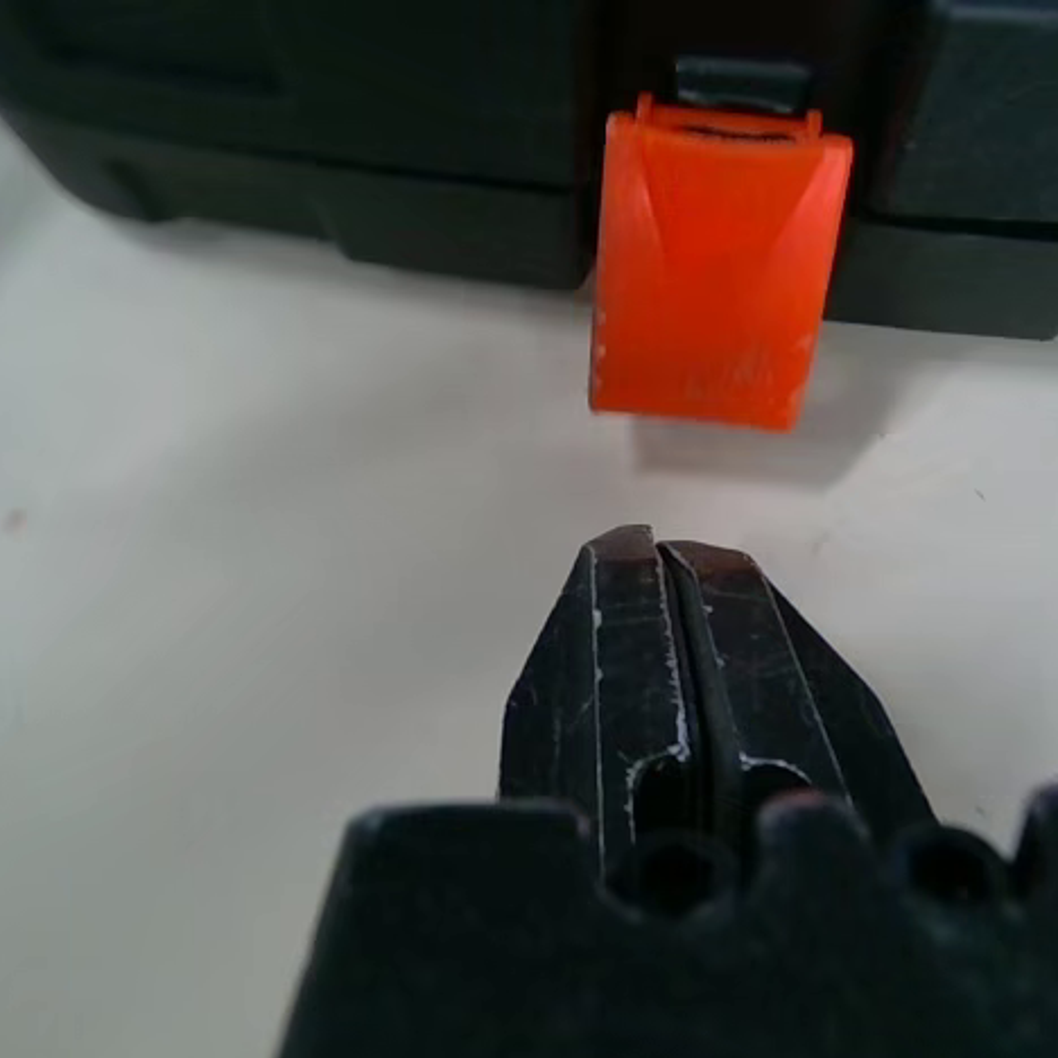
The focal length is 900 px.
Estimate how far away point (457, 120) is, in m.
0.103
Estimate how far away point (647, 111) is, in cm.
9.4
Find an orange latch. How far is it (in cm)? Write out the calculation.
Location: (715, 270)
Edge pixels: (700, 419), (733, 113)
Size in the image = sqrt((733 - 700)^2 + (419 - 113)^2) = 308 px
Physical size ≈ 3.2 cm
Depth = focal length * physical size / size in the image = 900 * 3.2 / 308 = 9.4 cm
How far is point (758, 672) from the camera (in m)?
0.072
